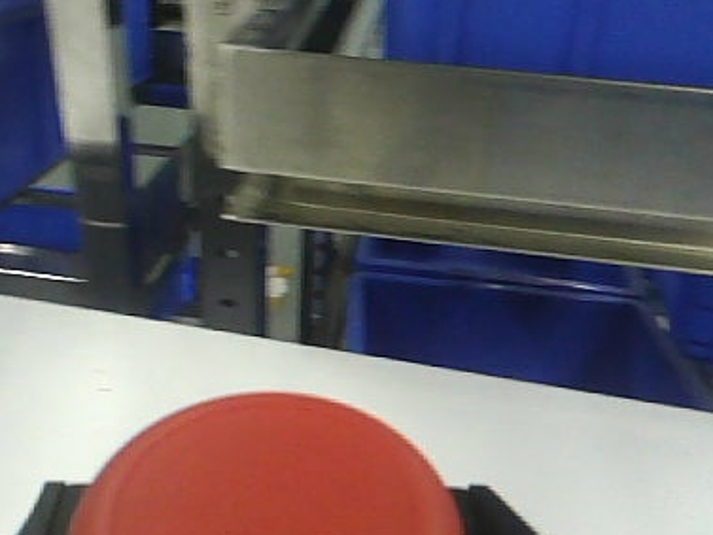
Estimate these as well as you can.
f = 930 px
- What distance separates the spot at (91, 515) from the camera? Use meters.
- Close to 0.091 m.
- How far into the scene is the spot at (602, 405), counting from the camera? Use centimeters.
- 54.4 cm or so.
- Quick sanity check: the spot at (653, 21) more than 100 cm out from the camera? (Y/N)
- N
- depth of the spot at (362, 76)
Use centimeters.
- The spot at (362, 76) sits about 50.5 cm away.
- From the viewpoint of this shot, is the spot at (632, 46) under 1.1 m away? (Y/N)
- Y
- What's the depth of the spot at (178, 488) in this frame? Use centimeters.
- About 9.4 cm from the camera.
